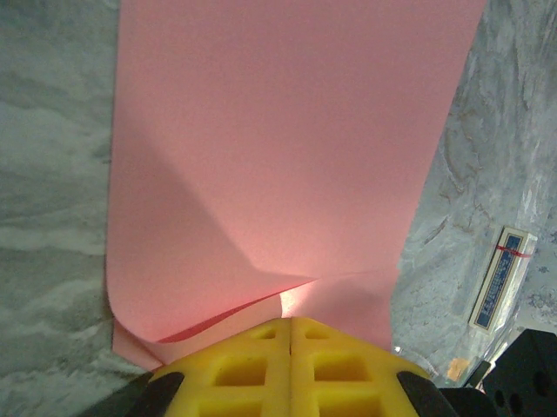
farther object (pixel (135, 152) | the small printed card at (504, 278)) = the small printed card at (504, 278)
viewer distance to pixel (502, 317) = 292 mm
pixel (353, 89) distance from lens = 84 mm
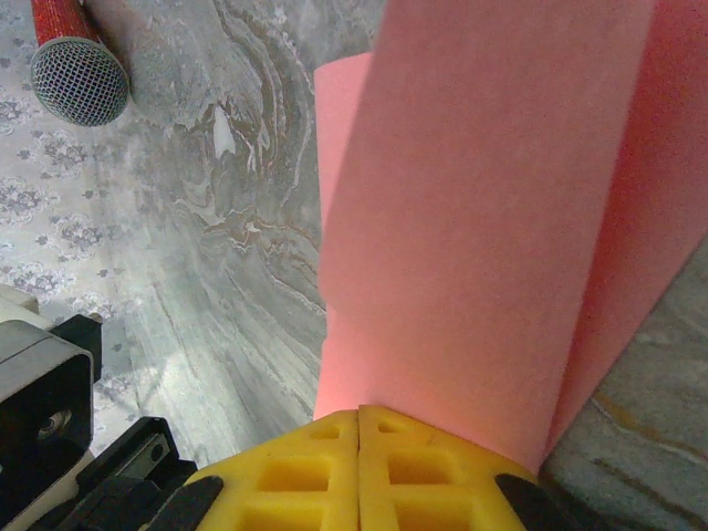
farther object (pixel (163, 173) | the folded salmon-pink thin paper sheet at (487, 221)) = pixel (163, 173)
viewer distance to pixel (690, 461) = 48 mm
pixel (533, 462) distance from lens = 65 mm
